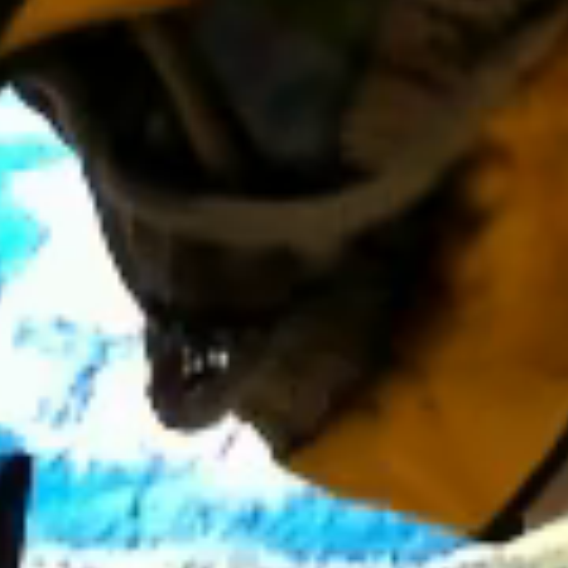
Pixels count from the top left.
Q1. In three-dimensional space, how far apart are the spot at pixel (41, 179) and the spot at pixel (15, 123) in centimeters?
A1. 1.0 centimetres

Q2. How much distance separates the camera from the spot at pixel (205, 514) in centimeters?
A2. 26.9 centimetres

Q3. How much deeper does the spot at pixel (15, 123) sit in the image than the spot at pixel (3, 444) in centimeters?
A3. 10.2 centimetres

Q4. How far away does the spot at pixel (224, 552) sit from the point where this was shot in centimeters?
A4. 27.2 centimetres

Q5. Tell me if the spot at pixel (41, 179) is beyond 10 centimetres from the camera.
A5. yes

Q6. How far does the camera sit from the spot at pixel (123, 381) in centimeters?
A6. 25.9 centimetres

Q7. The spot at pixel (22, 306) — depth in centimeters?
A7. 25.1 centimetres

